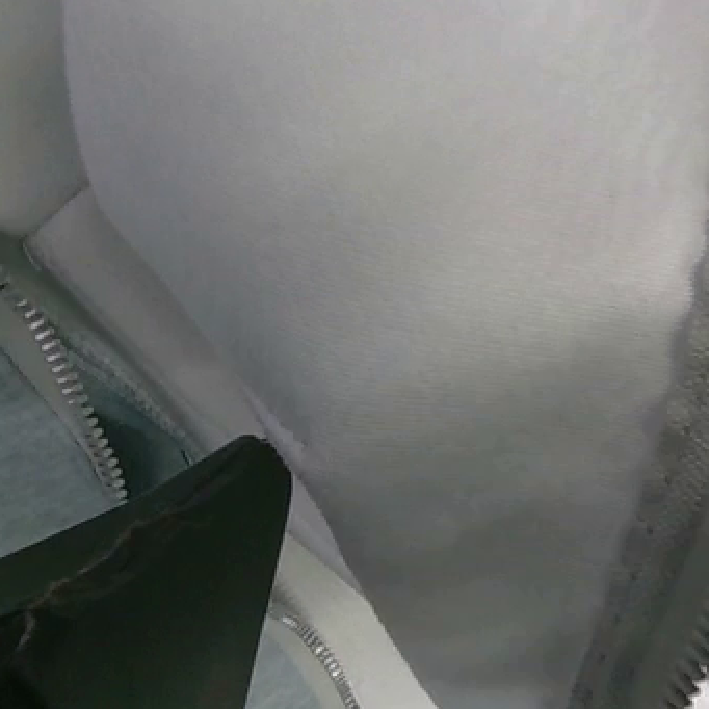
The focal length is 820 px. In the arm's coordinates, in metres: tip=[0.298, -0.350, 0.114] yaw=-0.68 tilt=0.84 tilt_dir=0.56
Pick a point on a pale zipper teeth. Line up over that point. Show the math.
Pale zipper teeth: pixel (75, 410)
Where the gripper would land: (373, 390)
Offset right in the image ≈ -0.075 m
Offset up in the image ≈ 0.002 m
Image right, in the arm's axes = (cos(yaw), sin(yaw)) = (cos(-0.68), sin(-0.68)) = (0.778, -0.629)
Image up, in the arm's axes = (-sin(yaw), cos(yaw)) = (0.629, 0.778)
Move = offset right × image right + offset up × image up = -0.075 × (0.778, -0.629) + 0.002 × (0.629, 0.778) = (-0.057, 0.049) m
New position = tip + move = (0.298, -0.350) + (-0.057, 0.049) = (0.241, -0.301) m
Length of the move = √((-0.057)² + 0.049²) = 0.075 m
Lined up before the move (within 0.02 m)? 0.075 ≥ 0.02, so no
